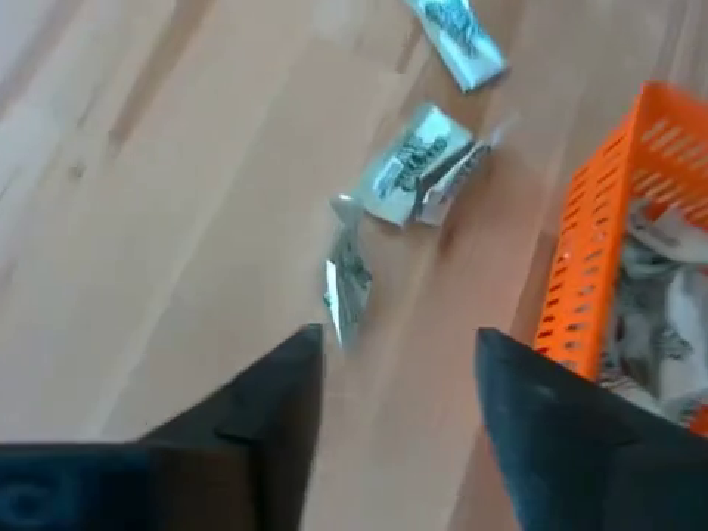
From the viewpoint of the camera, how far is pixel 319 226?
7.95 inches

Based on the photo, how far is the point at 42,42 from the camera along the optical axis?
0.641ft

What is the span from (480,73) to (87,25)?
174mm

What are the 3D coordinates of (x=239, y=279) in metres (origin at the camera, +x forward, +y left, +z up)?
(0.191, 0.045, -0.006)

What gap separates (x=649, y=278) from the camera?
8.31 inches

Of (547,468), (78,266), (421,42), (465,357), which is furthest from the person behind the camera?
(421,42)

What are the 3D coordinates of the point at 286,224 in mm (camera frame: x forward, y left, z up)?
(199, 28, 17)

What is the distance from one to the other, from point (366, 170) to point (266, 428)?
0.16 metres

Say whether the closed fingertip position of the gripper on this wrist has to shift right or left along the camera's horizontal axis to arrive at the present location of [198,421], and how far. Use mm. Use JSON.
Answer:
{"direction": "left", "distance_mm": 33}

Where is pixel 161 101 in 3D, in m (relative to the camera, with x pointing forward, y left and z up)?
(0.200, 0.080, 0.069)

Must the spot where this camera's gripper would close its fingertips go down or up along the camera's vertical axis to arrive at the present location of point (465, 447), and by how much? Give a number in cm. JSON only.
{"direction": "down", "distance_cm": 5.5}

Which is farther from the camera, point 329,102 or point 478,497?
point 329,102

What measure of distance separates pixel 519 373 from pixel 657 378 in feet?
0.53

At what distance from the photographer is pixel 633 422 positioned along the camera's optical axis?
0.210 feet

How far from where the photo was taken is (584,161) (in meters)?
0.23

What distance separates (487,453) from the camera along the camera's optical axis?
19.5 centimetres

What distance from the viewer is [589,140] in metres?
0.24

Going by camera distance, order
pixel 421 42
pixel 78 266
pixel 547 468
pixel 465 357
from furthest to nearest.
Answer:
pixel 421 42 → pixel 465 357 → pixel 78 266 → pixel 547 468

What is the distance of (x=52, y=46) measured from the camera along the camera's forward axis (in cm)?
19.6

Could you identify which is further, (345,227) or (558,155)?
(558,155)

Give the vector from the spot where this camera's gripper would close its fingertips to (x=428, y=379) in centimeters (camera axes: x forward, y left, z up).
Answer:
(8.8, -1.9, -2.7)

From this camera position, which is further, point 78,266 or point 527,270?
point 527,270

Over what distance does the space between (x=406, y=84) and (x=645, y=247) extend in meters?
0.13

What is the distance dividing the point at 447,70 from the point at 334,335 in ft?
0.46

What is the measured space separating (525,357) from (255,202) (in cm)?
13.9

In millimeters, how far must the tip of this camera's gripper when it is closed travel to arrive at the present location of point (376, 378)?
88

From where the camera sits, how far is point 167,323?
0.598ft
